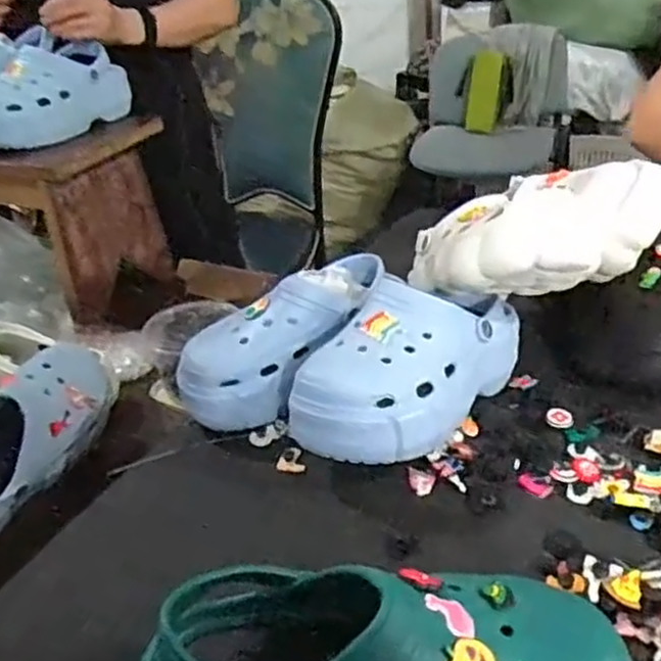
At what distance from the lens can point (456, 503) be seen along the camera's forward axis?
0.579m

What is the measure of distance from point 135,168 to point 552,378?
72.5 cm

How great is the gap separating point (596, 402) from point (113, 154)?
0.753m

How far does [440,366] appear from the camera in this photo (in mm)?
602

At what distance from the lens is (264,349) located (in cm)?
67.0

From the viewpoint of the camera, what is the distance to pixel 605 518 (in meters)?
0.548

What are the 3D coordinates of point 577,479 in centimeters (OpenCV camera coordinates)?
(19.8, 11.9, 58.0)

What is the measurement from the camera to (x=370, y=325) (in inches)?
24.24

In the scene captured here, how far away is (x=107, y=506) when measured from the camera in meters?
0.608

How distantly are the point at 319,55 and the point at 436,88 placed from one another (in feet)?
2.365

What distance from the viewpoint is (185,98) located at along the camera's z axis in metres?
1.299

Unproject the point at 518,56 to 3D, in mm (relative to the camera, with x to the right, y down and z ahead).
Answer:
(625, -910, 2417)

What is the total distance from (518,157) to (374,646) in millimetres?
2346

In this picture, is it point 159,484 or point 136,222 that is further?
point 136,222

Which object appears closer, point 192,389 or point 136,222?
point 192,389

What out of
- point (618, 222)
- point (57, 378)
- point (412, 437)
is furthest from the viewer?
point (57, 378)

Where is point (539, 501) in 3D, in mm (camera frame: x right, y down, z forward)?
(165, 134, 572)

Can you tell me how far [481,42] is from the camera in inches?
95.23

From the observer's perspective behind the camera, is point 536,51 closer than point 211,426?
No

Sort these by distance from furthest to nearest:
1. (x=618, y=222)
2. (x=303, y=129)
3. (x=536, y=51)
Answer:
(x=536, y=51) > (x=303, y=129) > (x=618, y=222)

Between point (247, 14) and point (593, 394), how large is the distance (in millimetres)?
1466

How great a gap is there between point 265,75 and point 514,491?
1577mm

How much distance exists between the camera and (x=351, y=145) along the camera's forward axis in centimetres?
266.0
